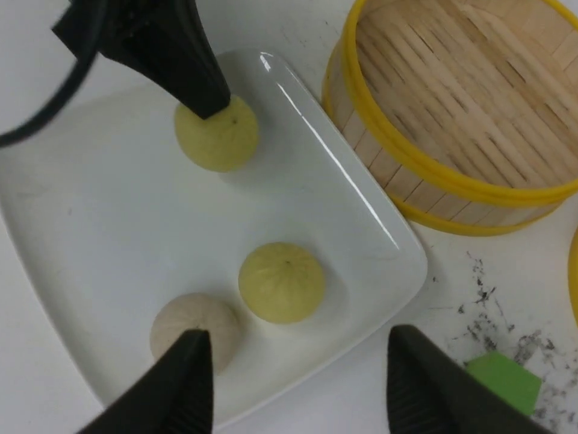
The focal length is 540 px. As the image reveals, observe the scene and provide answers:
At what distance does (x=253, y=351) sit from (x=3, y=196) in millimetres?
194

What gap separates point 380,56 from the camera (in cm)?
44.9

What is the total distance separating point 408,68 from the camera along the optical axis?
0.448m

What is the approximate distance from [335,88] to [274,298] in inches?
6.95

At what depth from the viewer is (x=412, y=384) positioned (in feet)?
0.326

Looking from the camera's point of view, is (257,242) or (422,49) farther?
(422,49)

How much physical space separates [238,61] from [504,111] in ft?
0.714

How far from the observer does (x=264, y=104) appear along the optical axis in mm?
430

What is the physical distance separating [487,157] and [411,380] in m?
0.354

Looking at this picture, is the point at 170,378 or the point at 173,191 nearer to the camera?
the point at 170,378

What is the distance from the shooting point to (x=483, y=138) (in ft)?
1.410

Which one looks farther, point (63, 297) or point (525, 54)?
point (525, 54)

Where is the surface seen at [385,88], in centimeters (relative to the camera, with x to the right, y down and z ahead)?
(7.6, -10.2, 43.7)

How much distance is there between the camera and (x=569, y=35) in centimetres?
46.6

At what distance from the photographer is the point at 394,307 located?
1.232ft

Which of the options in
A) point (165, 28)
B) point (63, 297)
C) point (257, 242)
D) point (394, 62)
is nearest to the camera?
point (165, 28)

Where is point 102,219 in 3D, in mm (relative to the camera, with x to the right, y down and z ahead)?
(-126, 2, 367)

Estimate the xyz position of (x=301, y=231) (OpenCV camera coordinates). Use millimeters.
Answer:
(9, 11, 392)

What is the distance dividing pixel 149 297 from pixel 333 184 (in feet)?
0.518

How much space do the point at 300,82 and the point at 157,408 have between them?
0.370 metres

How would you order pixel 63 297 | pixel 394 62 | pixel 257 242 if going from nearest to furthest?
pixel 63 297
pixel 257 242
pixel 394 62

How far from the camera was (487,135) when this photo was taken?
0.432 metres

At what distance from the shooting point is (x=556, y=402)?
0.378m
